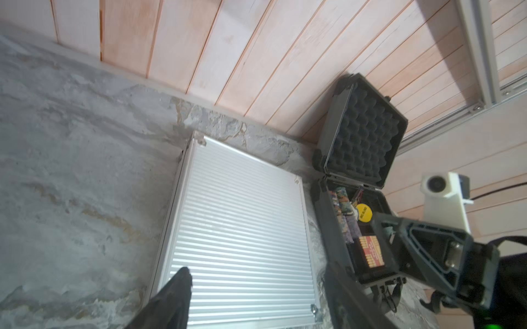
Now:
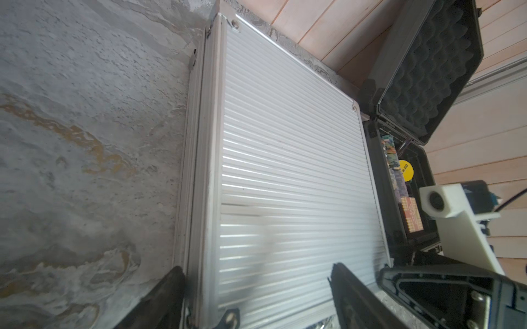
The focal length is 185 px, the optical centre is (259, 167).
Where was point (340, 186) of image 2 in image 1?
[281, 237]
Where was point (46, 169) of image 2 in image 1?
[102, 243]
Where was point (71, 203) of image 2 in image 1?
[113, 262]
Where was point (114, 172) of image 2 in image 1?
[136, 241]
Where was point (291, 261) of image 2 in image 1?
[239, 290]
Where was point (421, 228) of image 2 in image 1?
[382, 263]
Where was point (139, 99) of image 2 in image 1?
[152, 193]
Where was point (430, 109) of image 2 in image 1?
[378, 161]
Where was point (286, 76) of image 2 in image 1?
[241, 170]
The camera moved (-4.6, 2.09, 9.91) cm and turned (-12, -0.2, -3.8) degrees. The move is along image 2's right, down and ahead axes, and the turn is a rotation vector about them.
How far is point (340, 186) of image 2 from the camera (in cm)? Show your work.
In image 1: (281, 237)
Lens distortion: small
Corrected for the turn = (281, 237) rotated by (12, 0.2, 3.8) degrees = (277, 197)
Disparity in x = 277 - 340 = -63 px
Pixels from centre = 277 - 259 = 18 px
Depth = (focal length * move right - pixels from centre * move ahead) / disparity = (185 * (-4.6) - 18 * 9.91) / (-63) = (-851 - 178.38) / (-63) = -1029.38 / (-63) = 16.3 cm
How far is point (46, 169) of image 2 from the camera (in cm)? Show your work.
In image 1: (102, 243)
Lens distortion: small
Corrected for the turn = (102, 243) rotated by (12, 0.2, 3.8) degrees = (108, 191)
Disparity in x = 108 - 46 = 62 px
Pixels from centre = 108 - 259 = -151 px
Depth = (focal length * move right - pixels from centre * move ahead) / disparity = (185 * (-4.6) - (-151) * 9.91) / 62 = (-851 - (-1496.41)) / 62 = 645.41 / 62 = 10.4 cm
